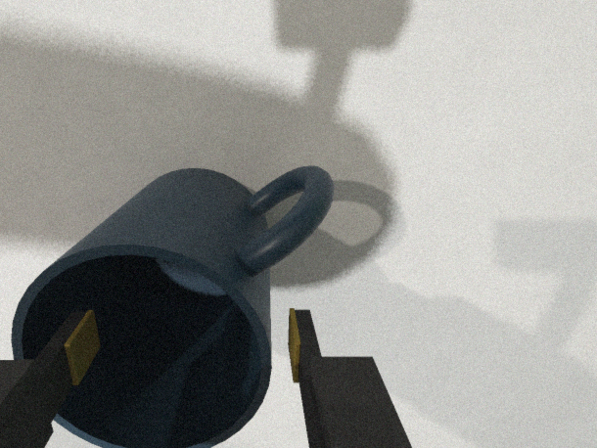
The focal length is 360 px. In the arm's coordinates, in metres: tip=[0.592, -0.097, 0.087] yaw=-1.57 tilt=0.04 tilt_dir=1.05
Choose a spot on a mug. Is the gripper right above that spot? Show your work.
Mug: at (170, 313)
Going straight down, the gripper lands at: (220, 236)
Error right in the picture: about -0.025 m
Error up in the picture: about -0.035 m
Picture right, in the arm's axes = (cos(yaw), sin(yaw)) = (cos(-1.57), sin(-1.57)) = (0.001, -1.000)
Picture up, in the arm's axes = (-sin(yaw), cos(yaw)) = (1.000, 0.001)
Move = error right * picture right + error up * picture up = -0.025 * (0.001, -1.000) + (-0.035) * (1.000, 0.001) = (-0.035, 0.025) m
Goal = tip + move = (0.592, -0.097) + (-0.035, 0.025) = (0.557, -0.072) m
Length of the move = sqrt((-0.035)^2 + 0.025^2) = 0.043 m
Lined up (within 0.02 m)? 0.043 >= 0.02, so no
